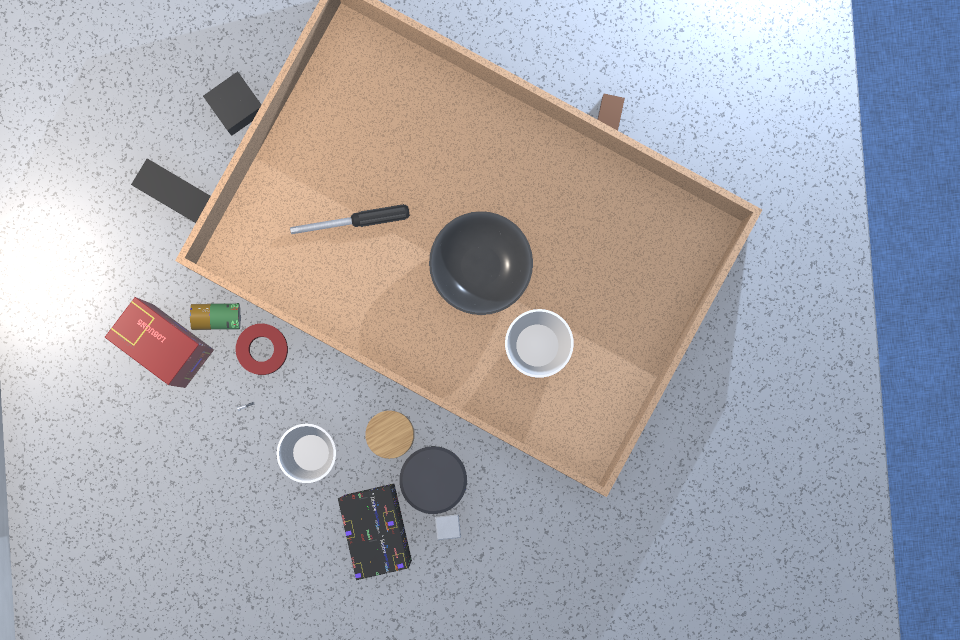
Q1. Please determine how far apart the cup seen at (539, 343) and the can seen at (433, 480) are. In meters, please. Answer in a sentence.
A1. From the cup seen at (539, 343) to the can seen at (433, 480) it is 0.22 m.

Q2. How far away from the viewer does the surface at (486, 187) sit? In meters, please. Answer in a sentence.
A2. The surface at (486, 187) has a depth from the camera of 2.93 m.

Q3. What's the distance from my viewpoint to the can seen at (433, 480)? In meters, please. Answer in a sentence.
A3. The picture puts the can seen at (433, 480) at a depth of 2.88 m.

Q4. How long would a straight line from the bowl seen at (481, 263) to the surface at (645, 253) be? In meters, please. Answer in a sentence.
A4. The straight-line distance between the bowl seen at (481, 263) and the surface at (645, 253) is 0.21 m.

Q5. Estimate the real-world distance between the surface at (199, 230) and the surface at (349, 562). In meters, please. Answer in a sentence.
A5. Measured in 3D, the distance from the surface at (199, 230) to the surface at (349, 562) is 0.46 m.

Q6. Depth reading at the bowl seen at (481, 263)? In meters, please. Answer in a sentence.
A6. The camera is separated from the bowl seen at (481, 263) by 2.93 m.

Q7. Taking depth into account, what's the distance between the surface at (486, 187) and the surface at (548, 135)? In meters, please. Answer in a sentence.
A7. Measured point to point, the surface at (486, 187) and the surface at (548, 135) are 0.10 m apart.

